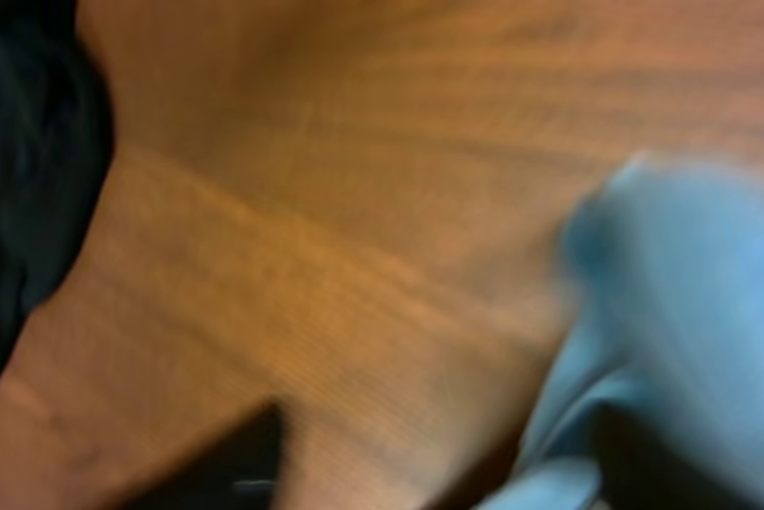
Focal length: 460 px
**In the gripper frame, what is the left/right and up/down move toward the black garment at x=51, y=119 in inches?**
Left 8.7 inches / up 1.3 inches

**Distance the end effector must still advance to come level with the black garment at x=51, y=119 in inches?**
About 7.6 inches

